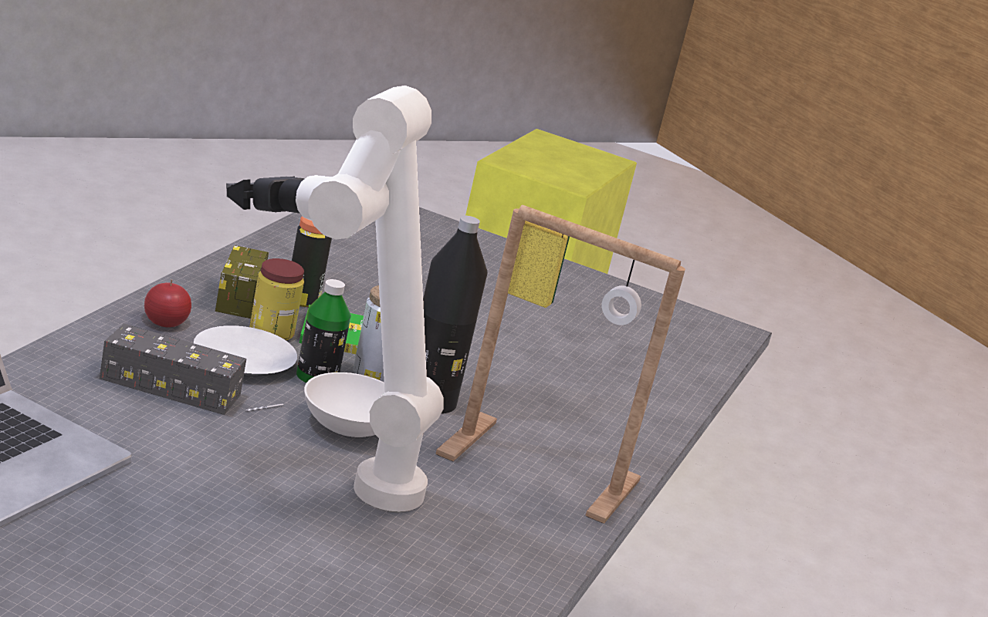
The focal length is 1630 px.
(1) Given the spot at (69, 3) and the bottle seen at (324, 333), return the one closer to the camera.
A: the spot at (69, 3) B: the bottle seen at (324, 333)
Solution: B: the bottle seen at (324, 333)
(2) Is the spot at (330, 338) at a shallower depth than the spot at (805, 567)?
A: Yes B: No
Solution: A: Yes
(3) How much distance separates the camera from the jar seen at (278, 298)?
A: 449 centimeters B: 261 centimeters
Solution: B: 261 centimeters
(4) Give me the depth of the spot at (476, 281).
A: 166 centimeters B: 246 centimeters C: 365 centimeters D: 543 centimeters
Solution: B: 246 centimeters
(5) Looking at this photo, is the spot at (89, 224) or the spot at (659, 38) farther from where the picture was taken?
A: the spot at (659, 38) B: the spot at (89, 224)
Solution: A: the spot at (659, 38)
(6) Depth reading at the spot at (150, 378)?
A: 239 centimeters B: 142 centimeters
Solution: A: 239 centimeters
